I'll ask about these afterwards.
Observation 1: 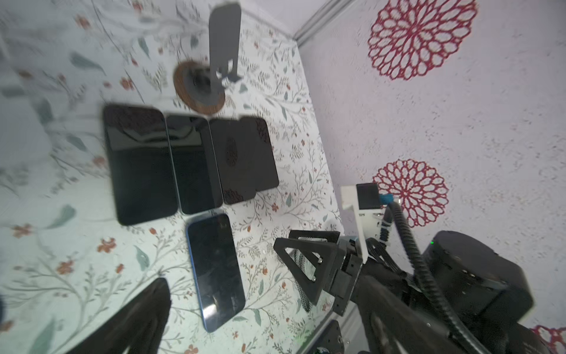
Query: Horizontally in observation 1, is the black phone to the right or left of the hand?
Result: left
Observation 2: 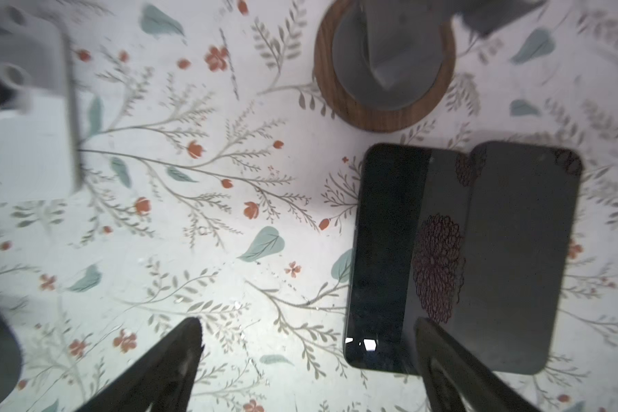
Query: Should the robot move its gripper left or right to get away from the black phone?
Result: left
